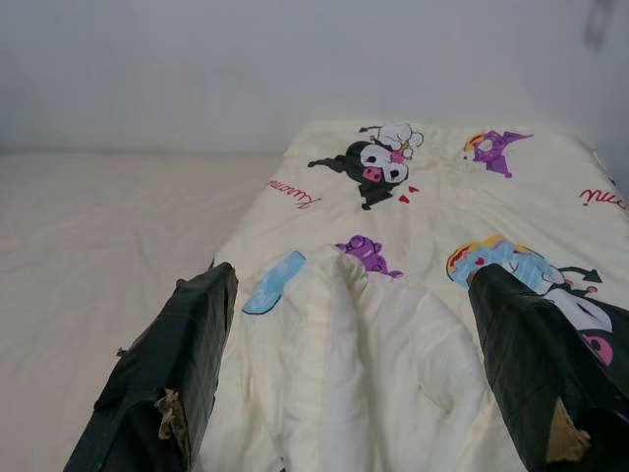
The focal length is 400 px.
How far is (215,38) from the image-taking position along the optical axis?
35.61 inches

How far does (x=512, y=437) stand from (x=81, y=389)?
0.628 m

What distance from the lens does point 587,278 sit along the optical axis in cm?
51.8

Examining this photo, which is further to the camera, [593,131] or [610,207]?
[593,131]

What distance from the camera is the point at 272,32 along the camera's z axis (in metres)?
0.857

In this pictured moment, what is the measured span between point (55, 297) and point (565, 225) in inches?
35.00

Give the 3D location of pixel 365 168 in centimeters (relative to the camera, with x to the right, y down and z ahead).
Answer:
(10.8, -12.7, 81.9)

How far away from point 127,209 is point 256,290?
2.036 ft

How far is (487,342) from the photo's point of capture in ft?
0.310

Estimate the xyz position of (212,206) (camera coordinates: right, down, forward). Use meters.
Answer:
(-0.219, -0.052, 0.880)

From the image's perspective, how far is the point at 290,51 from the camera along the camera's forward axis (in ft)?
2.861

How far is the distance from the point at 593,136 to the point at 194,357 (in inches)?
37.58

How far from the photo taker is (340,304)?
382mm

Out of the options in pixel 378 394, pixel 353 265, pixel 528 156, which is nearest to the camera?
pixel 378 394

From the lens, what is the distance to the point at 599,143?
2.624ft

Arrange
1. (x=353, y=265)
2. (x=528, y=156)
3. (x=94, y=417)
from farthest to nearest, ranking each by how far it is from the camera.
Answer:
(x=528, y=156) → (x=353, y=265) → (x=94, y=417)

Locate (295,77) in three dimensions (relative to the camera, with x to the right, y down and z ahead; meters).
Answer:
(-0.038, -0.347, 0.904)

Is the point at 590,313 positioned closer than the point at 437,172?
Yes

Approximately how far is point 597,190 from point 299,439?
62.1 centimetres

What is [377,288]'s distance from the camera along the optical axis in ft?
1.649

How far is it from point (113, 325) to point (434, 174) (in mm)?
637

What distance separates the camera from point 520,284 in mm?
91

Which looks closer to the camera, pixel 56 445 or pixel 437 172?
pixel 56 445
